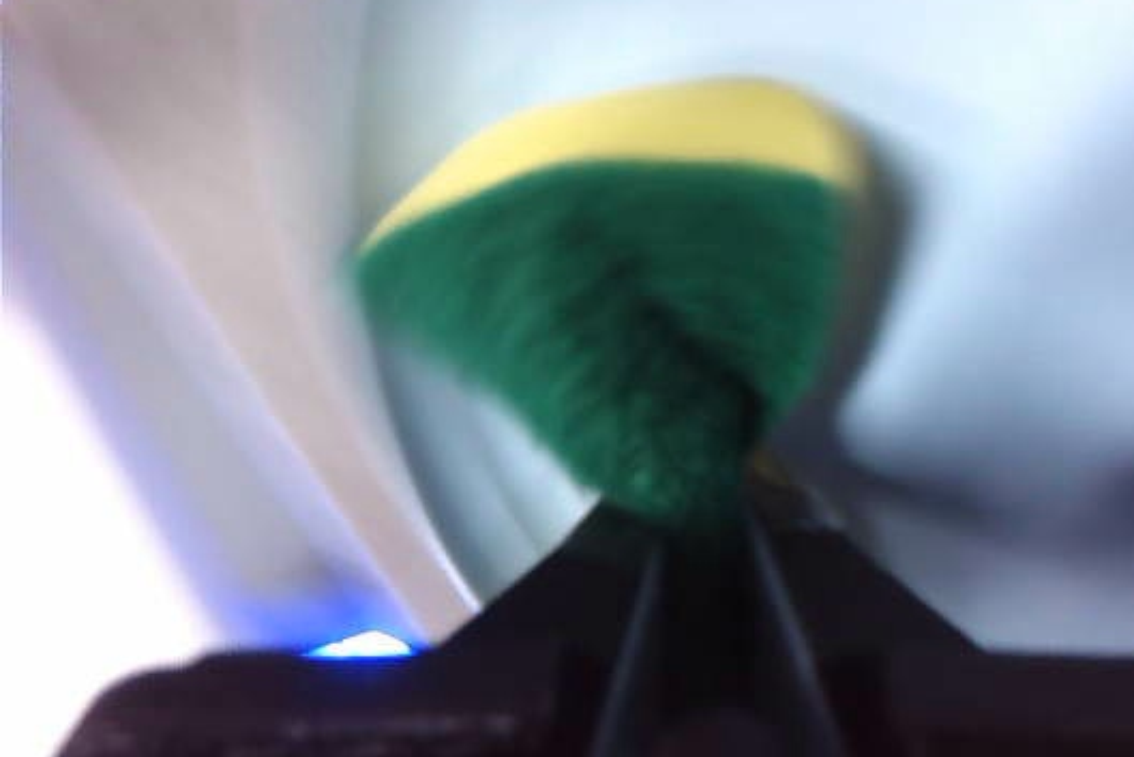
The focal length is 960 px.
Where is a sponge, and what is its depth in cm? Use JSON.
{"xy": [616, 258], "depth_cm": 13.0}
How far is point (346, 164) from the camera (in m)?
0.20
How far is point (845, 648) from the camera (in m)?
0.08
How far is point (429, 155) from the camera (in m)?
0.18
